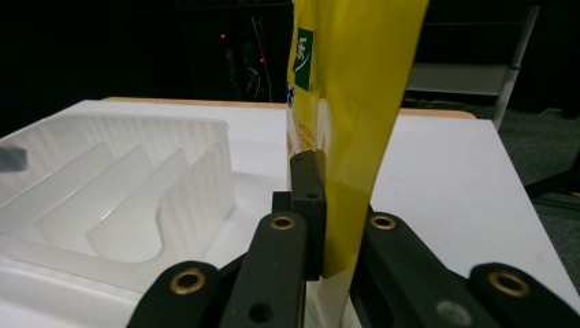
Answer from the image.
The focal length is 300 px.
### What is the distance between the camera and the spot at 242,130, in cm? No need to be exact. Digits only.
47

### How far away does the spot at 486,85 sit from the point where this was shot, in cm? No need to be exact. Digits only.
147

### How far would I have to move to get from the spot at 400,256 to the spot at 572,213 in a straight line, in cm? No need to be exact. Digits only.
147

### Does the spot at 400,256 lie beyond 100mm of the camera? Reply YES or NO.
NO

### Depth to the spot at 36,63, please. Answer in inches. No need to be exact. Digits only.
44

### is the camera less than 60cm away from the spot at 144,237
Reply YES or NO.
YES

